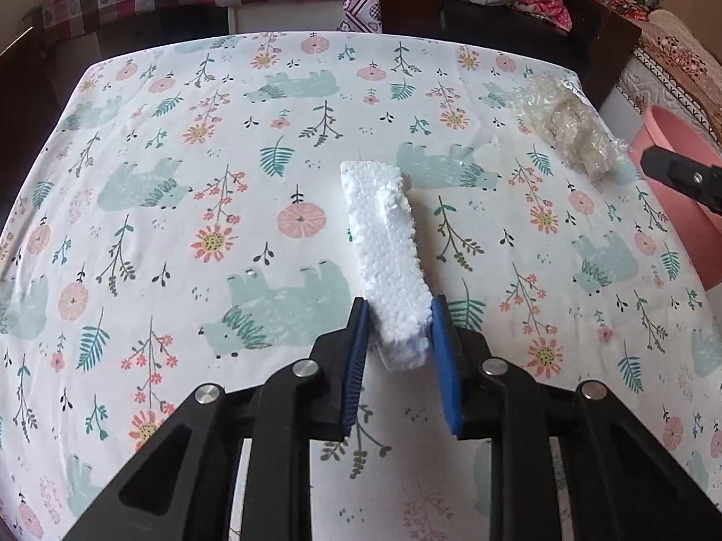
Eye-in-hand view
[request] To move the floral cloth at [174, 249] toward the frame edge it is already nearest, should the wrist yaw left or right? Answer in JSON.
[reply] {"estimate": "right"}
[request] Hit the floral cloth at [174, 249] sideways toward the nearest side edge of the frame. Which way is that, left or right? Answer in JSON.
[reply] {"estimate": "left"}
